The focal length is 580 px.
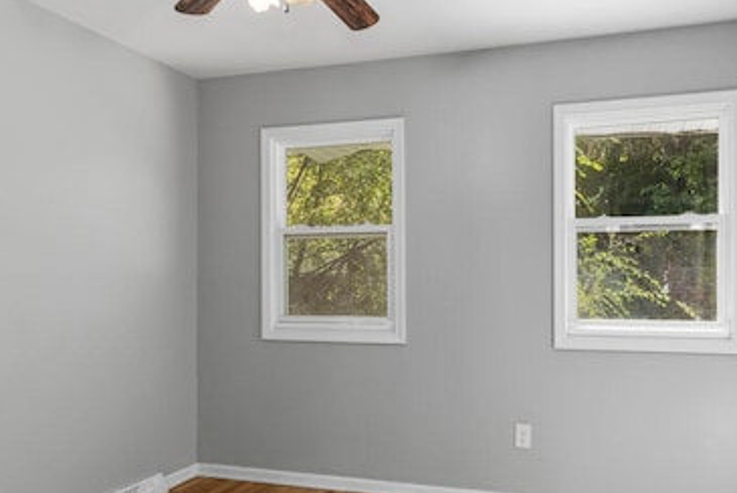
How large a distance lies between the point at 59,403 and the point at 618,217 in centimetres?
301

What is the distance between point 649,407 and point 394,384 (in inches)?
56.4

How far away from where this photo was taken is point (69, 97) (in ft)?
10.6

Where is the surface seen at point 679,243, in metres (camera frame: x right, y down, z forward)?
(1.64, -0.02, 2.85)

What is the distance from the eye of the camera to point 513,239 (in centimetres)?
316

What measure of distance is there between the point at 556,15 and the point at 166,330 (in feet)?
9.49

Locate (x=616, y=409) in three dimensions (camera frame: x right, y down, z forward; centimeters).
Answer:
(132, 86, 289)

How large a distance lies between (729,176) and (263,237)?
2.74 metres

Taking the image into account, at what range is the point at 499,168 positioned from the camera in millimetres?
3211

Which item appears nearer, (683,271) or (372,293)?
(683,271)

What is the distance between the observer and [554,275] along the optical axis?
3.04m

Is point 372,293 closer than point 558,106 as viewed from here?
No

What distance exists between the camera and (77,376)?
3.25 metres

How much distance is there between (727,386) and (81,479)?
3345 mm

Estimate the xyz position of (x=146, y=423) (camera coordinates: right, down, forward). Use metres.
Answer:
(-1.27, 1.04, 3.64)

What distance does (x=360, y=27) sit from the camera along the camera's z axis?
2.31 meters

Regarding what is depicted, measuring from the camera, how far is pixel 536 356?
308 cm

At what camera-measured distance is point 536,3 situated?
267 cm

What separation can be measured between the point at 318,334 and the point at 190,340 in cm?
89

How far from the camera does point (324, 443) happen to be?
3.61m

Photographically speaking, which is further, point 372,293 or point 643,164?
point 372,293
